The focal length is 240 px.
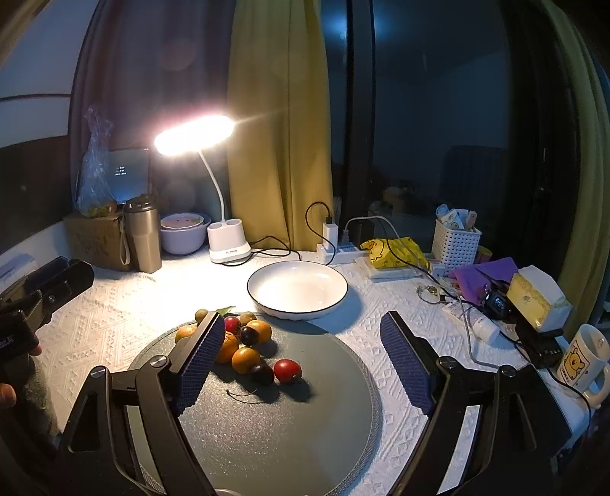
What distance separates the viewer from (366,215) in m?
0.622

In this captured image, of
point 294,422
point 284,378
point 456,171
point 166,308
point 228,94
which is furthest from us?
point 456,171

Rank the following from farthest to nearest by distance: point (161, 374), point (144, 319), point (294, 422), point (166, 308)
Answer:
point (166, 308) → point (144, 319) → point (294, 422) → point (161, 374)

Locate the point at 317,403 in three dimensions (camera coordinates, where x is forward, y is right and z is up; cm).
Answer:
(21.9, 1.7, -16.9)

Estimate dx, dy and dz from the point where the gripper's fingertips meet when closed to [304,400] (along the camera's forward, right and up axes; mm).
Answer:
(93, 1, -130)

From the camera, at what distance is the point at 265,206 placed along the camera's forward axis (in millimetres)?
567

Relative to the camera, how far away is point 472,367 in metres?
0.237

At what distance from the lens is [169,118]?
19.21 inches

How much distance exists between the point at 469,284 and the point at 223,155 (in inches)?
24.61

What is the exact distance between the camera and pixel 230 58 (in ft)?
1.288

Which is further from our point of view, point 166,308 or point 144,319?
point 166,308

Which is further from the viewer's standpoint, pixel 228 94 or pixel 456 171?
pixel 456 171

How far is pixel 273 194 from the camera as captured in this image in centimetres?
54.3

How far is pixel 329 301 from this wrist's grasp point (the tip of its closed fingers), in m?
0.274

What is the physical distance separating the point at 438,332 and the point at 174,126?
0.750 metres

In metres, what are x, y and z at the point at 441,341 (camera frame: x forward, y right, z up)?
(0.295, 0.213, -0.141)

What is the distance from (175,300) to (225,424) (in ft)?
0.865

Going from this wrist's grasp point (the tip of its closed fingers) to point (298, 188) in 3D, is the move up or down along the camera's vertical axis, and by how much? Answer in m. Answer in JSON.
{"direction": "up", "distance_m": 0.182}

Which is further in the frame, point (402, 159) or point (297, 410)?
point (402, 159)

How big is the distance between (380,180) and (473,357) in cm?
49.0

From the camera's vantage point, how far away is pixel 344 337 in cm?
32.5

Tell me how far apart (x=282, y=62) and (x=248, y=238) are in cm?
45.5

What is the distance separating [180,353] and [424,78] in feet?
2.538

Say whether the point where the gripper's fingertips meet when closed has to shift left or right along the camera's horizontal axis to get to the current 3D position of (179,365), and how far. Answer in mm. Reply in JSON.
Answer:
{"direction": "left", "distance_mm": 45}

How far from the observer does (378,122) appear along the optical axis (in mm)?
531

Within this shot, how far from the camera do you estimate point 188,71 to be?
432mm

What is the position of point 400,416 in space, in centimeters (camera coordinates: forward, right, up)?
(19.5, 10.8, -18.4)
